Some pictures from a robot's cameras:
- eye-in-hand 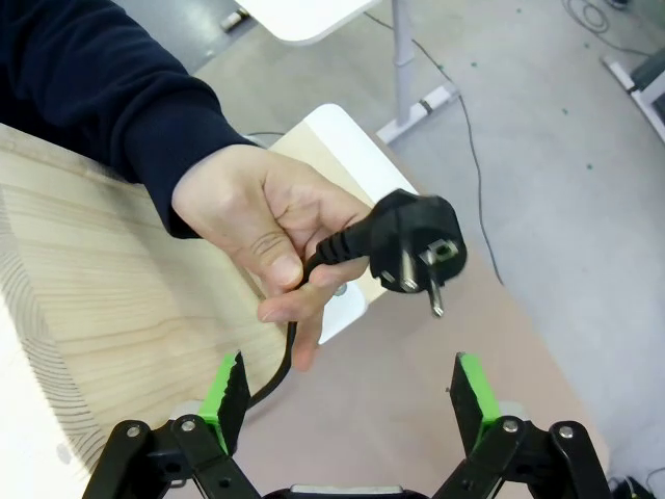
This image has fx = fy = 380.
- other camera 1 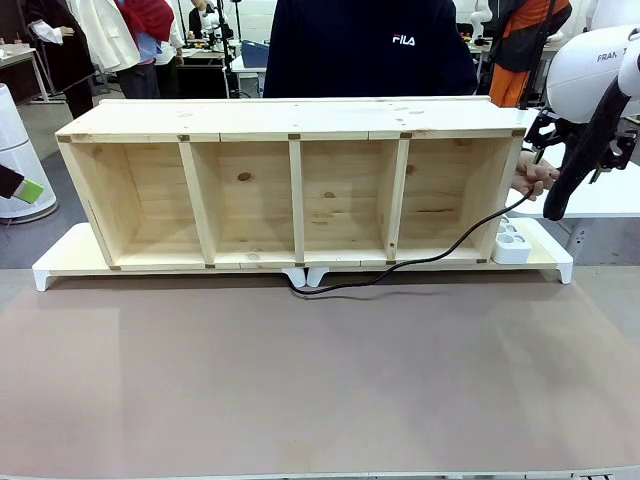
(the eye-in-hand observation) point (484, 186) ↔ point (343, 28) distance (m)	0.9
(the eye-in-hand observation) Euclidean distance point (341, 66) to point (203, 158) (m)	1.4
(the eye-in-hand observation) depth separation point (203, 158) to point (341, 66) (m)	1.2
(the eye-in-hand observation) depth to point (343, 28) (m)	1.4
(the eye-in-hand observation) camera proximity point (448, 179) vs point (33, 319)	point (33, 319)
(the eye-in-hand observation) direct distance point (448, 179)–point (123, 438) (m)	1.3
